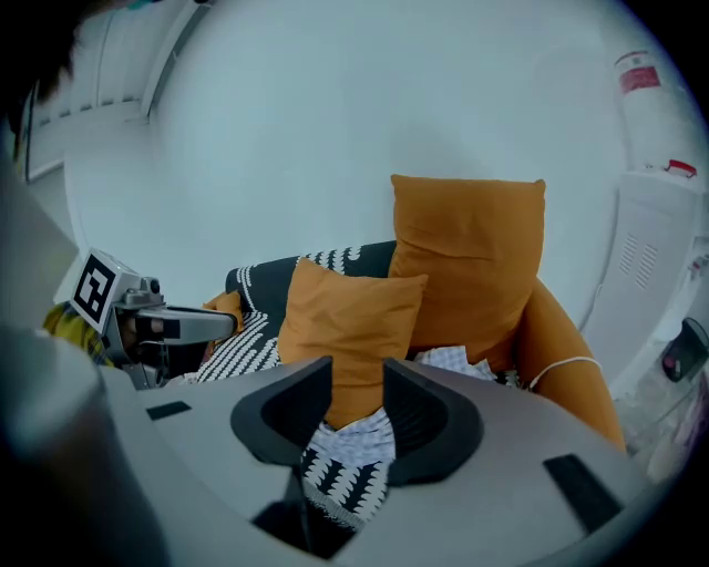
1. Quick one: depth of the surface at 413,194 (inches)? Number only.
14.8
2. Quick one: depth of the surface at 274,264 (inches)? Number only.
31.9
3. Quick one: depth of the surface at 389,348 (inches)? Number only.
11.8
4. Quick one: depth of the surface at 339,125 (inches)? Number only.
16.7
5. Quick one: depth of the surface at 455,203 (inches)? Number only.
12.7
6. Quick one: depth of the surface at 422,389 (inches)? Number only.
2.9
